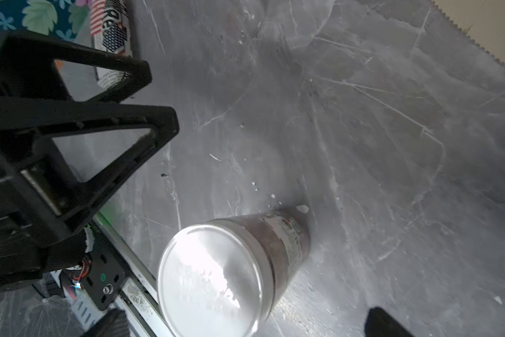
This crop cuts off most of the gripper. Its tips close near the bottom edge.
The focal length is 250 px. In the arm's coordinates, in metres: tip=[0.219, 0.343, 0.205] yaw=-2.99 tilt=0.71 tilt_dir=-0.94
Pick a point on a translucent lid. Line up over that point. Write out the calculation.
Translucent lid: at (213, 288)
Spot straight below the gripper: (263, 299)
Offset right in the image: about -0.025 m
Offset up in the image: about 0.003 m
Image right, in the arm's axes = (cos(yaw), sin(yaw)) = (cos(-2.99), sin(-2.99)) = (-0.989, -0.151)
Image up, in the arm's axes = (-sin(yaw), cos(yaw)) = (0.151, -0.989)
Move = offset right * image right + offset up * image up = -0.025 * (-0.989, -0.151) + 0.003 * (0.151, -0.989) = (0.025, 0.001) m
Target = tip + move = (0.219, 0.343) + (0.025, 0.001) = (0.244, 0.344) m
Distance to move = sqrt(0.025^2 + 0.001^2) = 0.025 m
Already lined up (within 0.02 m)? 0.025 >= 0.02, so no
